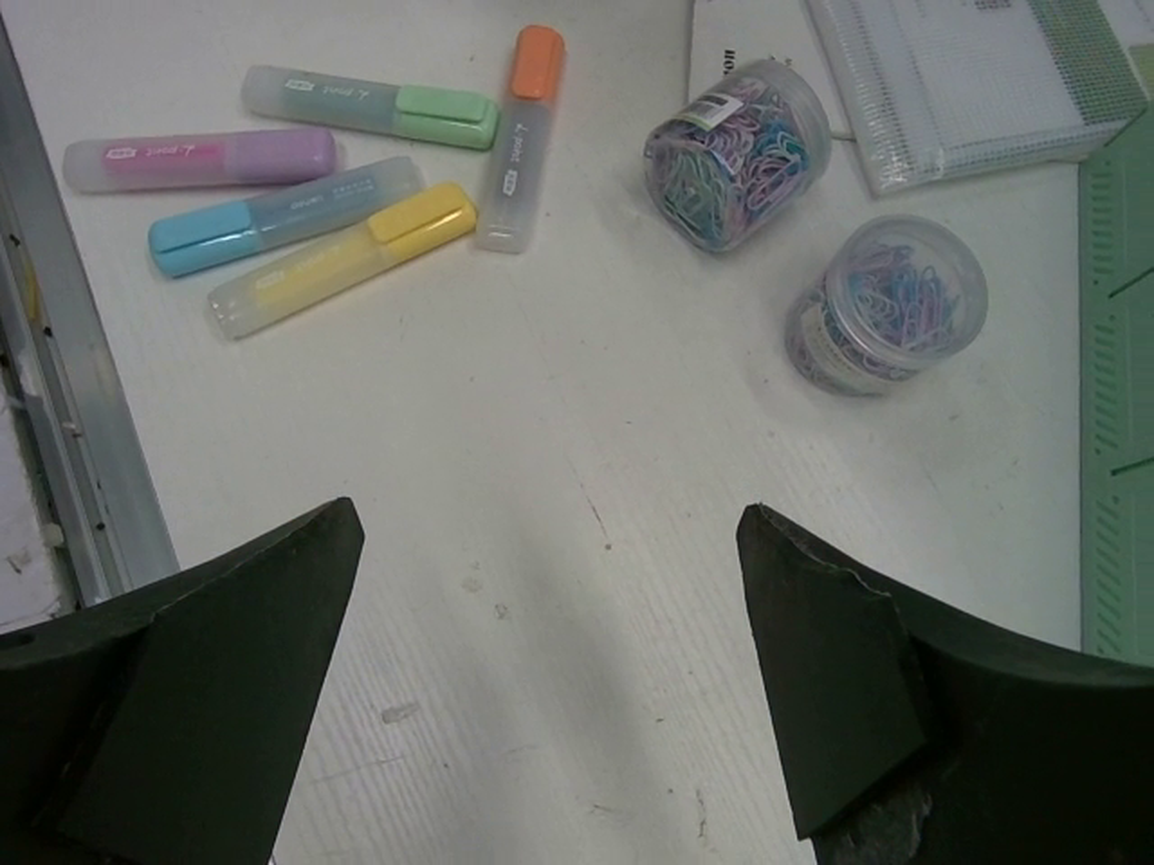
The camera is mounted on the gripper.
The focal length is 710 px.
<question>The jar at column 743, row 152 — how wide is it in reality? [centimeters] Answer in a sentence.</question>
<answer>To grasp the jar at column 743, row 152, the gripper must open about 7.7 centimetres.</answer>
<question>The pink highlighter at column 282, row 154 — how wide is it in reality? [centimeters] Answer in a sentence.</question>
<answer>To grasp the pink highlighter at column 282, row 154, the gripper must open about 2.2 centimetres.</answer>
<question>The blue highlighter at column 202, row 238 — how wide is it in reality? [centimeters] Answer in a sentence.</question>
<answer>To grasp the blue highlighter at column 202, row 238, the gripper must open about 2.3 centimetres.</answer>
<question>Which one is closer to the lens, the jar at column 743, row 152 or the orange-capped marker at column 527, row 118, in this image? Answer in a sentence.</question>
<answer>Looking at the jar at column 743, row 152 and the orange-capped marker at column 527, row 118, the camera sits closer to the jar.</answer>
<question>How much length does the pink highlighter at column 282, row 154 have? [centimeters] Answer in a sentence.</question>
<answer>A ruler laid along the pink highlighter at column 282, row 154 would read about 12.1 centimetres.</answer>
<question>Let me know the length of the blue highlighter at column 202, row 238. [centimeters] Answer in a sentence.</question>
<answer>The length of the blue highlighter at column 202, row 238 is about 11.7 centimetres.</answer>
